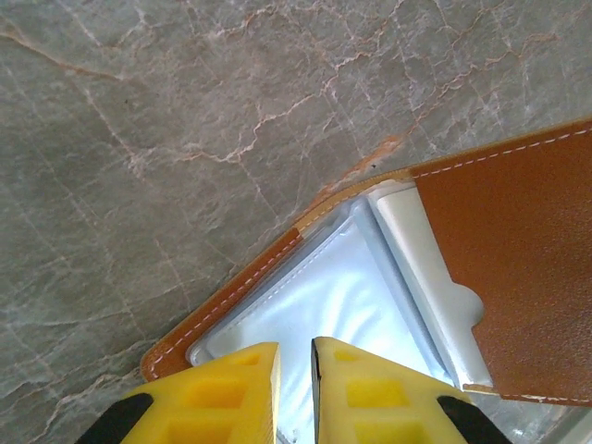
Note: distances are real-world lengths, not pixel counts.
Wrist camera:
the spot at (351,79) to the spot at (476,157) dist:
4.7 cm
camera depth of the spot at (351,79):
11.9 cm
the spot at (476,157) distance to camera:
10.1 cm
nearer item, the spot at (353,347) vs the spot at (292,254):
the spot at (353,347)
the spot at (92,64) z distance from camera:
8.4 cm
